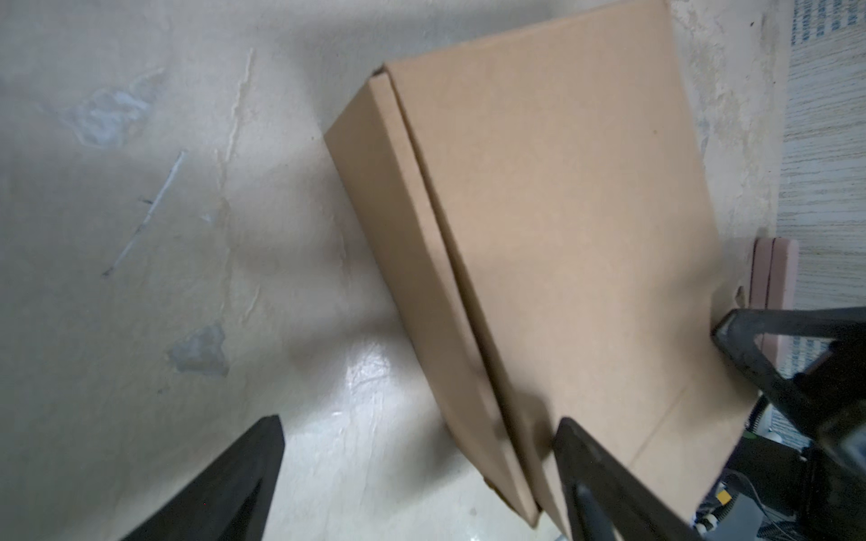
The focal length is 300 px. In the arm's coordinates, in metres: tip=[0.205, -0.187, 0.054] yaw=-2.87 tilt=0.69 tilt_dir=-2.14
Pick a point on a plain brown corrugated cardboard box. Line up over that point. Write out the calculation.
Plain brown corrugated cardboard box: pixel (512, 147)
Spot straight below the gripper: (368, 384)
Gap right in the image ~ 0.026 m
Gap up in the image ~ 0.084 m
Image right, in the arm's axes = (cos(yaw), sin(yaw)) = (cos(-2.87), sin(-2.87)) = (-0.963, -0.268)
Image up, in the arm's axes = (-sin(yaw), cos(yaw)) = (0.268, -0.963)
Move = gap right * image right + gap up * image up = 0.026 * (-0.963, -0.268) + 0.084 * (0.268, -0.963) = (-0.003, -0.088) m
Target = tip + move = (0.205, -0.187) + (-0.003, -0.088) = (0.202, -0.275) m
Length of the move = sqrt((-0.003)**2 + (-0.088)**2) = 0.088 m
Lined up before the move (within 0.02 m)? 0.088 >= 0.02, so no
